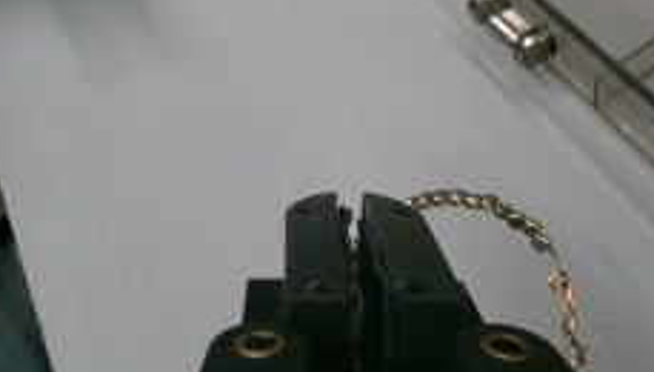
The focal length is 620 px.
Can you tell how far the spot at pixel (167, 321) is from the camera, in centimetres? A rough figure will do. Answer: approximately 22 centimetres
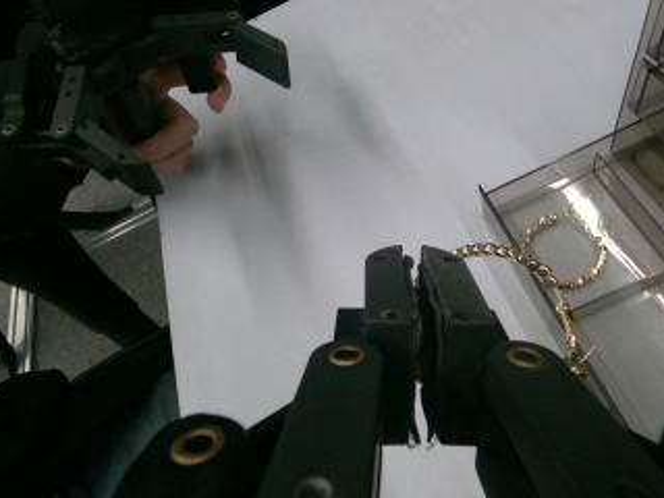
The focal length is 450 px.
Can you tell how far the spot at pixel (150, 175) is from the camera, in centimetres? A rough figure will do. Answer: approximately 21 centimetres
